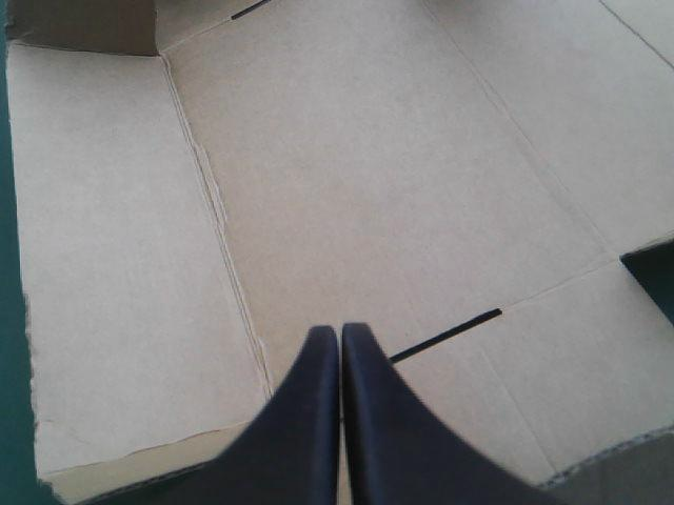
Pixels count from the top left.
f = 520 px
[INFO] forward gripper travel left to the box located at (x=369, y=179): 8.8 inches
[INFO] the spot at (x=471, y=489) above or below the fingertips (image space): below
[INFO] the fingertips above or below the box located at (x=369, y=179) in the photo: below
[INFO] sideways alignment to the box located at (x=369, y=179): 0.9 inches right
